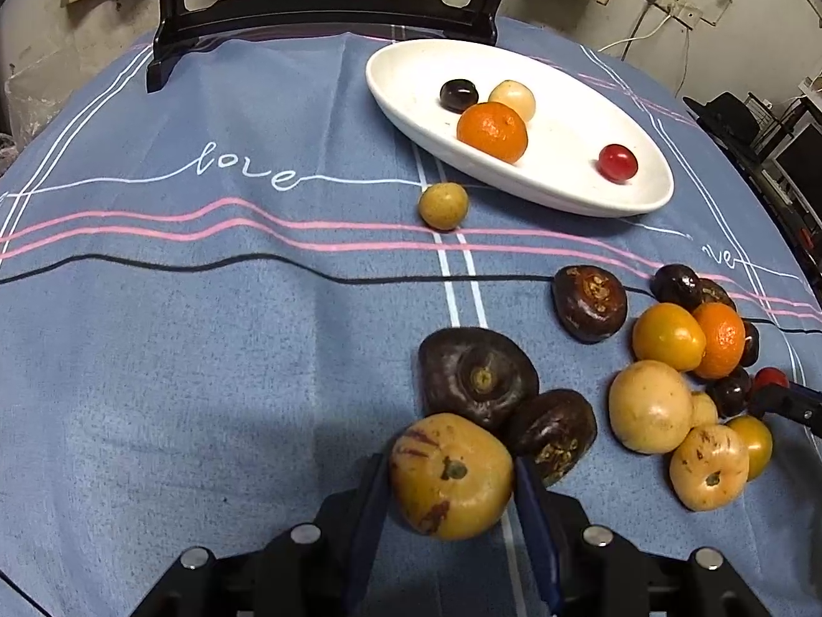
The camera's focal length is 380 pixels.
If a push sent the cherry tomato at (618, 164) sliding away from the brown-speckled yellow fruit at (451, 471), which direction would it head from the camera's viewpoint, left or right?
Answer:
right
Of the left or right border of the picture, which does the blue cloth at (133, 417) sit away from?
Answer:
right
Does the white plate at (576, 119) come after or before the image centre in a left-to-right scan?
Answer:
after
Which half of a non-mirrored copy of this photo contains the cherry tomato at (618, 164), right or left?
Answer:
right
